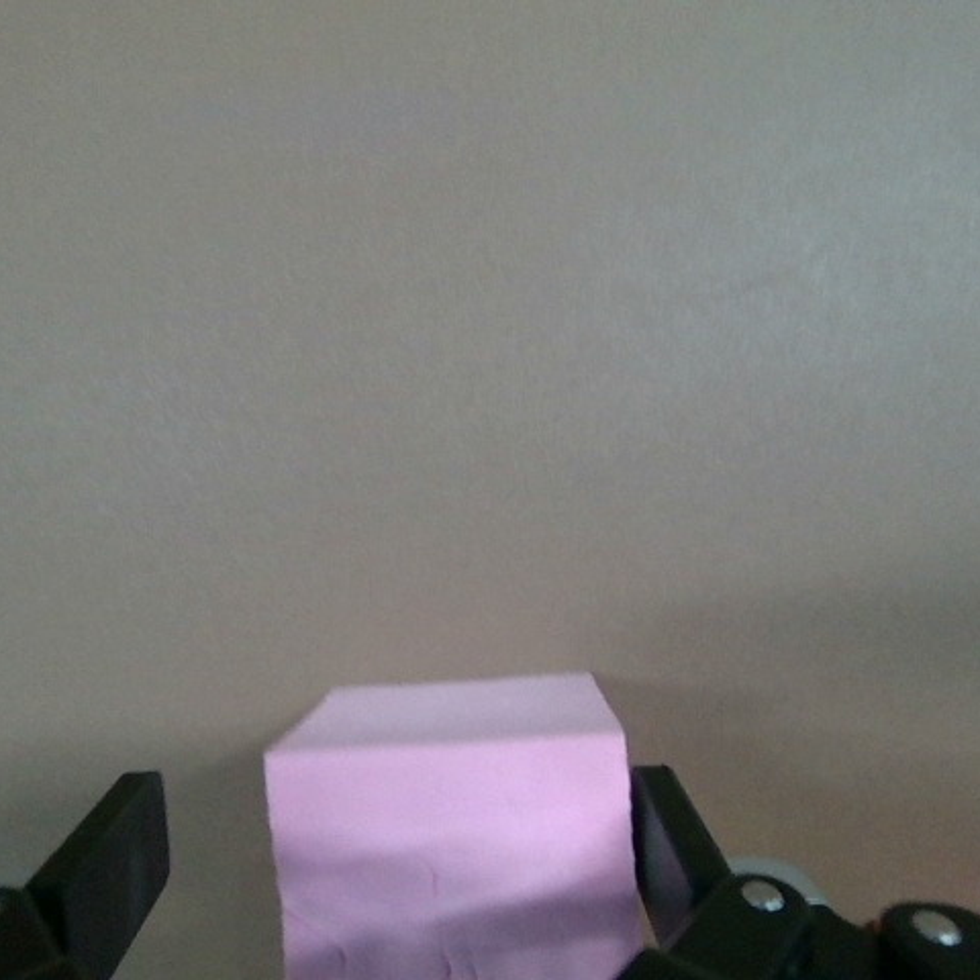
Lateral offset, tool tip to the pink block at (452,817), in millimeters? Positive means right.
10
